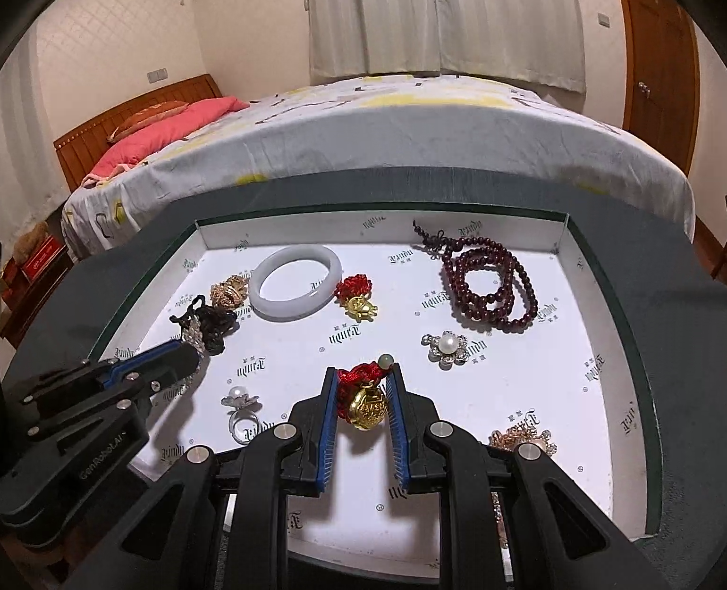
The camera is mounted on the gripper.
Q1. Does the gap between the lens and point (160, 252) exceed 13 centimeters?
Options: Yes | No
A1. Yes

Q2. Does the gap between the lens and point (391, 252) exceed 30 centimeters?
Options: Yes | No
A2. No

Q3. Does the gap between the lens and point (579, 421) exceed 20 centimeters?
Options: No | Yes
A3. No

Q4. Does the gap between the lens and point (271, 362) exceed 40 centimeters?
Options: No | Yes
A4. No

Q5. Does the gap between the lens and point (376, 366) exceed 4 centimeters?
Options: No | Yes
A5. Yes

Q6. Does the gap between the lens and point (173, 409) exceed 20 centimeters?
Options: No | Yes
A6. No

